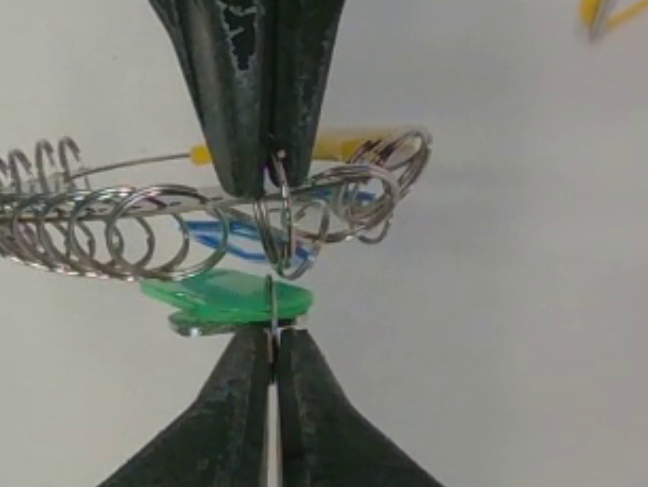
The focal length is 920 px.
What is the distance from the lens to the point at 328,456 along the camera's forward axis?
94 millimetres

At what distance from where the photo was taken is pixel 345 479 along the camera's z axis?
3.46 inches

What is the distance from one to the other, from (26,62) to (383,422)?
222 mm

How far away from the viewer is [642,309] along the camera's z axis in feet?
1.628

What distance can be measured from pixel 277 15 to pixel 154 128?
0.807 ft

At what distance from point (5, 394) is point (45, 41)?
0.442ft

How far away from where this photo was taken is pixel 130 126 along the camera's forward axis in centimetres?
35.8

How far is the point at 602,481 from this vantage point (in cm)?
49.1

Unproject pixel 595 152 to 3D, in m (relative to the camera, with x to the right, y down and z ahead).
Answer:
(0.138, -0.047, 0.472)

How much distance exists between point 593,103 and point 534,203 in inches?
2.46

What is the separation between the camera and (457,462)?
0.446 metres

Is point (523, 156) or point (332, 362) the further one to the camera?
point (523, 156)

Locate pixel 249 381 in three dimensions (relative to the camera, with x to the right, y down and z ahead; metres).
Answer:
(-0.010, 0.018, 0.119)

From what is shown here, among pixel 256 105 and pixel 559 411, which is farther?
pixel 559 411

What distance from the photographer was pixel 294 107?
5.27 inches

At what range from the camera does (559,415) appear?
18.66 inches

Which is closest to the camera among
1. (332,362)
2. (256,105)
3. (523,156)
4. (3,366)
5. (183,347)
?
(256,105)
